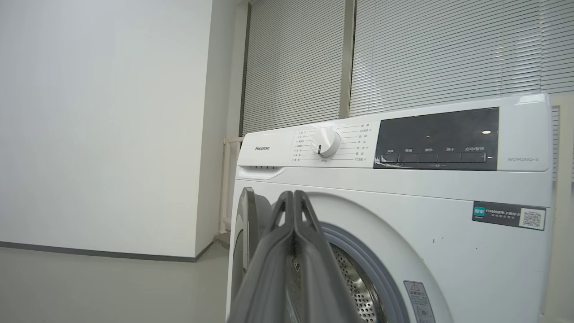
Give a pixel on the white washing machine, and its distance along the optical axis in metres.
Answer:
(403, 192), 0.312 metres

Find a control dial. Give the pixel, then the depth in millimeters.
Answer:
(325, 142), 410 millimeters

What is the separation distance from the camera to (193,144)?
4.830ft

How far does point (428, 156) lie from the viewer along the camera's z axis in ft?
0.987

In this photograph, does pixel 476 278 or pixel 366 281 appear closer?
pixel 476 278

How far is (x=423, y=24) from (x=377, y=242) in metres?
1.236

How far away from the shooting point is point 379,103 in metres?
1.159

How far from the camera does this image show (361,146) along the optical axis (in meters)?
0.375

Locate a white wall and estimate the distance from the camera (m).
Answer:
(99, 125), 1.422 m

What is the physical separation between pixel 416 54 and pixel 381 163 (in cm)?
104.1

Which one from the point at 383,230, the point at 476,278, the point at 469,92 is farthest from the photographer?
the point at 469,92

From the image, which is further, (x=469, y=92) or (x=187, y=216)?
(x=187, y=216)

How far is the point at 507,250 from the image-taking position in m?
0.226

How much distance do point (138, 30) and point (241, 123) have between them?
36.55 inches

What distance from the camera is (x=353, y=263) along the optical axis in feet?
1.130

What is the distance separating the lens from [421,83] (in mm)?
1049

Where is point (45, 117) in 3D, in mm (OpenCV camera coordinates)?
(-1558, -287, 1380)

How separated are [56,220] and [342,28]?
2345 mm

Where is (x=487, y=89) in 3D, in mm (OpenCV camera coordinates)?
(842, -297, 877)

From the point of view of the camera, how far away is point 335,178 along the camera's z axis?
39.4 cm
